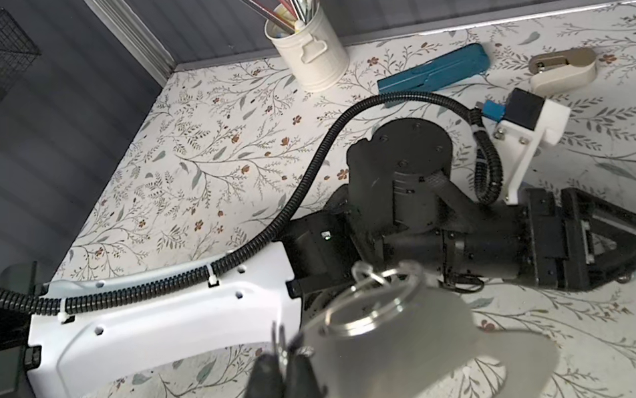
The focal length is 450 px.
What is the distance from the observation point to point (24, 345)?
29.0 centimetres

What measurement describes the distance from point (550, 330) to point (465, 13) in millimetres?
445

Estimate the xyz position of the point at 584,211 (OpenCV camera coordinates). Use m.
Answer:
(0.188, 0.005, 0.340)

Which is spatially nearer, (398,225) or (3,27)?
(398,225)

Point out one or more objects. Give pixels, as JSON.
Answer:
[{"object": "keyring", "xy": [402, 357]}, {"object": "silver split ring", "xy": [360, 308]}]

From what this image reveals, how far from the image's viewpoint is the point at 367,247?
1.173ft

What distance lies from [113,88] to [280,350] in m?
0.943

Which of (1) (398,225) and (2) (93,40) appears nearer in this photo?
(1) (398,225)

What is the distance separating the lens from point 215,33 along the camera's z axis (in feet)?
2.884

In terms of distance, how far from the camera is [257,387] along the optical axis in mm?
88

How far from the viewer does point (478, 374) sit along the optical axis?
1.419ft

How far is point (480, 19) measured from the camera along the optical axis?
636 mm

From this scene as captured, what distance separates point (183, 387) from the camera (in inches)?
22.02

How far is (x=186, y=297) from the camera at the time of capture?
31.9 centimetres

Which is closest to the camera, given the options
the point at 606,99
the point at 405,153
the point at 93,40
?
the point at 405,153

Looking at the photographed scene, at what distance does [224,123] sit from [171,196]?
5.88 inches

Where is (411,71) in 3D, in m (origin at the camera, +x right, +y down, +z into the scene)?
(0.125, -0.164, 0.599)

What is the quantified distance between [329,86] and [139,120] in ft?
1.644
